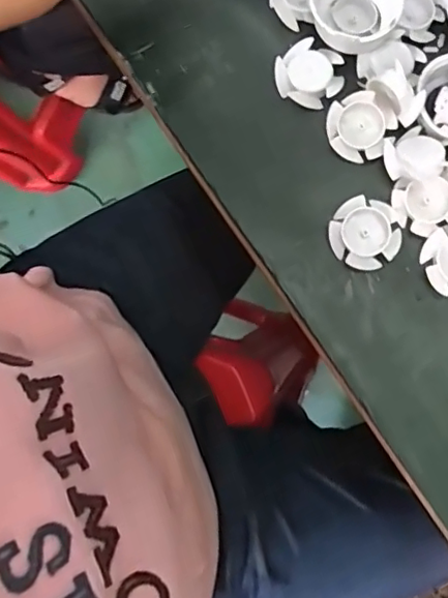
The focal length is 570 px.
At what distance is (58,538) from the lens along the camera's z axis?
243 millimetres

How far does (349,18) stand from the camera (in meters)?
0.334

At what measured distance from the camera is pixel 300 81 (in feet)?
1.053

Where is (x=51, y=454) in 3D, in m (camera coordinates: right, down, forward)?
(-0.062, 0.055, 0.256)

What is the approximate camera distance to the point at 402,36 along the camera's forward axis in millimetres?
320

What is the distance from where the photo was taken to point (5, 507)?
233mm

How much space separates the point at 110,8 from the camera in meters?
0.363

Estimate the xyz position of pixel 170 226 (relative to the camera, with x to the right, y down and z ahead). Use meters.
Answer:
(-0.047, -0.076, 0.566)

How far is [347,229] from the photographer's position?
12.83 inches

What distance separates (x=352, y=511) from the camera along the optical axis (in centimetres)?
54.2

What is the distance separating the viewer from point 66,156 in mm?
1049

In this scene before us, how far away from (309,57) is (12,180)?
841 millimetres

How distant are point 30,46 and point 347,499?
657 millimetres

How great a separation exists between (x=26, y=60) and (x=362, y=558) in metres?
0.732

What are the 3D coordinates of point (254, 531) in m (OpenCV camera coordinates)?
(0.032, 0.179, 0.521)

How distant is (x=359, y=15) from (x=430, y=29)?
48mm

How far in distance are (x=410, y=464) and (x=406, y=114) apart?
0.194 metres

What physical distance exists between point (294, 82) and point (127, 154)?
0.875m
